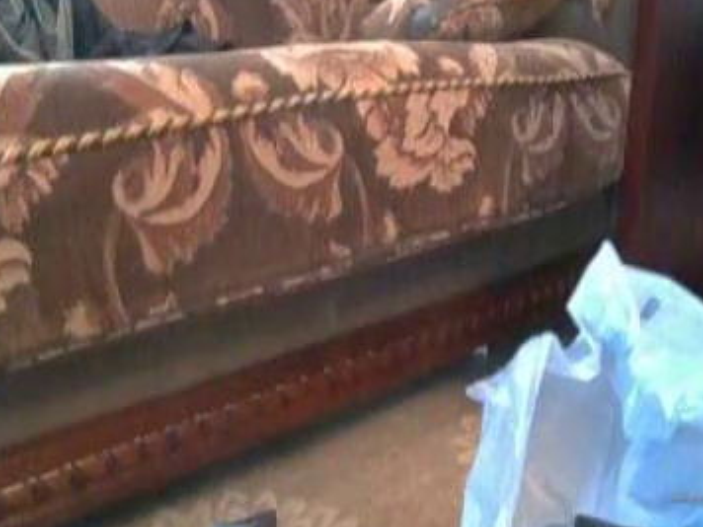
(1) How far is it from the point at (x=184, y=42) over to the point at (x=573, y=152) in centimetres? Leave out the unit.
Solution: 73.2
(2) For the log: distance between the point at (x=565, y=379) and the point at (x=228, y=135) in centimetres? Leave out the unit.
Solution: 47.7
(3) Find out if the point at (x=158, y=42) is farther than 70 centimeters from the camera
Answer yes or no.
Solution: Yes
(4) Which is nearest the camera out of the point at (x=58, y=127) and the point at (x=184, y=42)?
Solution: point at (x=58, y=127)
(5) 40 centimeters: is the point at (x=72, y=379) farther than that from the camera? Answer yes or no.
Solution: Yes
